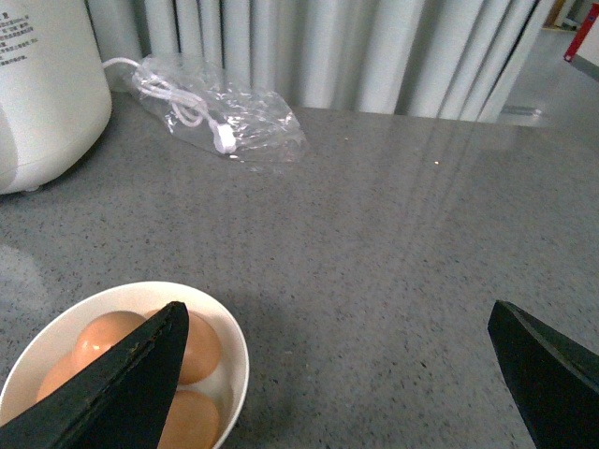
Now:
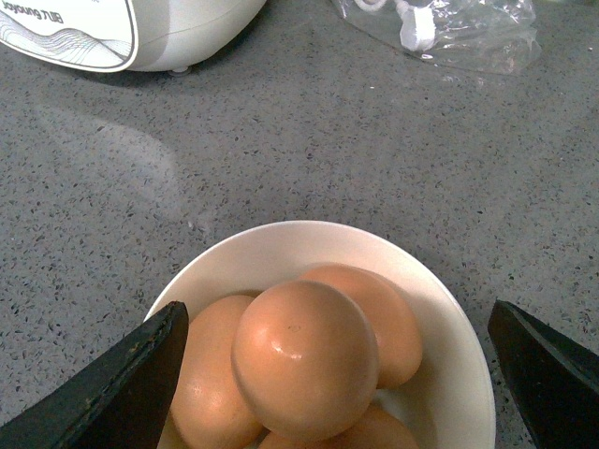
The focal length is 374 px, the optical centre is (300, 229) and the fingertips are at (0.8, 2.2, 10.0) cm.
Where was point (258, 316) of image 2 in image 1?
[83, 337]
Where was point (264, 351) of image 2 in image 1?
[86, 353]
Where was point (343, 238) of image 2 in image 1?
[161, 290]
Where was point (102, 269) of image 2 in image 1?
out of view
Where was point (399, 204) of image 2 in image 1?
[215, 263]
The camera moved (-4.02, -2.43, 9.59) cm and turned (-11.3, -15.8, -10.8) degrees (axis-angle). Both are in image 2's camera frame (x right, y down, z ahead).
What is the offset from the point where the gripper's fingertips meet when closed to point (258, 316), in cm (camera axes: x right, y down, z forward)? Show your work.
Match in image 1: (83, 337)
Lens distortion: small
With the camera's turn undone = (83, 337) rotated by (11.3, 15.8, 10.8) degrees = (201, 226)
Shift in y = 226 - 316 = -90 px
Pixels from centre = 226 - 229 = -3 px
Depth = (focal length · move down - pixels from centre · move ahead) / shift = (374 · (-2.43) - (-3) · 9.59) / (-90) = (-908.82 - (-28.77)) / (-90) = -880.05 / (-90) = 9.8 cm
Right of the camera = (x - centre x) · depth / focal length = (258 - 300) · 9.8 / 374 = -1.1 cm
Down from the camera = (y - centre y) · depth / focal length = (316 - 229) · 9.8 / 374 = 2.3 cm
Offset = (right, down, depth) - fingertips = (-1.1, 2.3, 9.8) - (0.8, 2.2, 10.0) = (-1.9, 0.1, -0.2) cm
Between the fingers? yes
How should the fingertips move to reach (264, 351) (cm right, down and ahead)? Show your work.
Match in image 1: (86, 353)
Lens distortion: small
With the camera's turn undone = (86, 353) rotated by (11.3, 15.8, 10.8) degrees = (201, 239)
Shift in y = 239 - 351 = -112 px
Pixels from centre = 239 - 229 = 10 px
Depth = (focal length · move down - pixels from centre · move ahead) / shift = (374 · (-2.43) - 10 · 9.59) / (-112) = (-908.82 - 95.9) / (-112) = -1004.72 / (-112) = 9.0 cm
Right of the camera = (x - centre x) · depth / focal length = (264 - 300) · 9.0 / 374 = -0.9 cm
Down from the camera = (y - centre y) · depth / focal length = (351 - 229) · 9.0 / 374 = 2.9 cm
Offset = (right, down, depth) - fingertips = (-0.9, 2.9, 9.0) - (0.8, 2.2, 10.0) = (-1.7, 0.7, -1.0) cm
Between the fingers? yes
